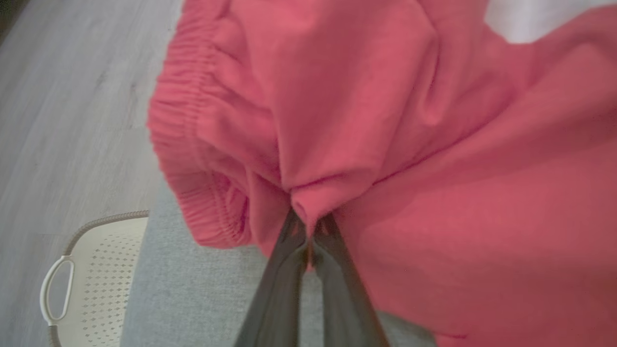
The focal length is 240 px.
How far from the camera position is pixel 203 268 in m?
0.137

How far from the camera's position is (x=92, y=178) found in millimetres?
706

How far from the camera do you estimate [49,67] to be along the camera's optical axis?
983 millimetres

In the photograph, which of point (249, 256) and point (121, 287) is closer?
point (249, 256)

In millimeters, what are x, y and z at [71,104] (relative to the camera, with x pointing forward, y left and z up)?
(855, 879, 257)

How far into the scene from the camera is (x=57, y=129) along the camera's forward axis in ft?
2.707

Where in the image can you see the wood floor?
[59,119]

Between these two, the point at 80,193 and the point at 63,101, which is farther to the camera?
the point at 63,101

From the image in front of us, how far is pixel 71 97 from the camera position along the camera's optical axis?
34.26 inches

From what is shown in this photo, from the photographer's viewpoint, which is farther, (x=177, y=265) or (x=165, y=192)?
(x=165, y=192)

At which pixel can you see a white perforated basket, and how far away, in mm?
[94,271], 453 mm

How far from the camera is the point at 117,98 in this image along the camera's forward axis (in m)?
0.805

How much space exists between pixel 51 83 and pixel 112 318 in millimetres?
1060

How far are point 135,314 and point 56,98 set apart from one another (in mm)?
1211

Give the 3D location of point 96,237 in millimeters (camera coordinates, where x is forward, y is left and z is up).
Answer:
(447, 415, -125)

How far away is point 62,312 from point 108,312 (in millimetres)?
83

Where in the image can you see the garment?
(412,143)

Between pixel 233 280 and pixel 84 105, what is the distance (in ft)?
3.566

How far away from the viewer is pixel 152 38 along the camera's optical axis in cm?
87.8

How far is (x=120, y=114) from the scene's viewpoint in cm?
77.5
